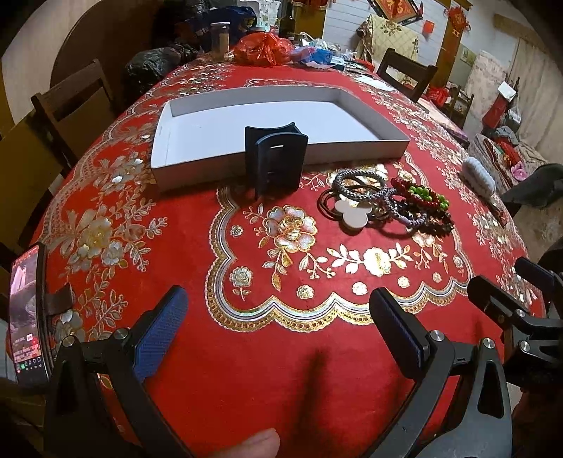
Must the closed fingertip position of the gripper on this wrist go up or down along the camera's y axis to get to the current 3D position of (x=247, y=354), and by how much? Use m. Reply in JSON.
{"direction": "down", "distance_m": 0.047}

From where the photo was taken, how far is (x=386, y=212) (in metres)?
0.195

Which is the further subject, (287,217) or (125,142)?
(125,142)

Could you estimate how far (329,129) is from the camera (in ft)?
0.997

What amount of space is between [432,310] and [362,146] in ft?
0.656

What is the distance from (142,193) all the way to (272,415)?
0.782 feet

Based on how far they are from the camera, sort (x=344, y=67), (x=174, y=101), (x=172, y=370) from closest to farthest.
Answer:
(x=172, y=370), (x=174, y=101), (x=344, y=67)

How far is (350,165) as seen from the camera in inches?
9.96

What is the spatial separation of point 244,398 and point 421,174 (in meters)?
0.344

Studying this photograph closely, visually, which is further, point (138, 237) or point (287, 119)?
point (287, 119)

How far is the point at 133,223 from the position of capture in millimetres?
180

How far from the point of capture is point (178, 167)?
187 mm

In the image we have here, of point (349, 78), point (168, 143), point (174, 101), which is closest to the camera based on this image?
point (168, 143)

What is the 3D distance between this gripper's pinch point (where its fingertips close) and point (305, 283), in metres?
0.037

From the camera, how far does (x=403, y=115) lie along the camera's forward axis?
16.47 inches

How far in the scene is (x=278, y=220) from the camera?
19.3 centimetres

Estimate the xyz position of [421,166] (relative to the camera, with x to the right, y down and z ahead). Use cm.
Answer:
(22.8, -10.2, 27.9)

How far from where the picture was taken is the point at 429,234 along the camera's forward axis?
0.198 m

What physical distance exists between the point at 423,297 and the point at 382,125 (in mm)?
282

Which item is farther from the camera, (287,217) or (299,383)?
(287,217)

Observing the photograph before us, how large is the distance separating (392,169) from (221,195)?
0.225 meters

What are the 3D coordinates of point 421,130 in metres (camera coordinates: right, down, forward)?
(0.334, -0.235, 0.384)

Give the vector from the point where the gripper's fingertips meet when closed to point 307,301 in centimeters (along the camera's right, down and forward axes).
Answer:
(2.2, 1.7, 2.2)

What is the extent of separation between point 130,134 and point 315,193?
328 millimetres

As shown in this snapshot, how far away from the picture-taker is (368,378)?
11.8 centimetres

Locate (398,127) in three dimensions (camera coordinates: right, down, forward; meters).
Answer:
(0.250, -0.214, 0.362)

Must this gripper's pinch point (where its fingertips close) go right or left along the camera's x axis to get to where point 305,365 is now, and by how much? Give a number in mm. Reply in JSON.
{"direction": "right", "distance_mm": 19}
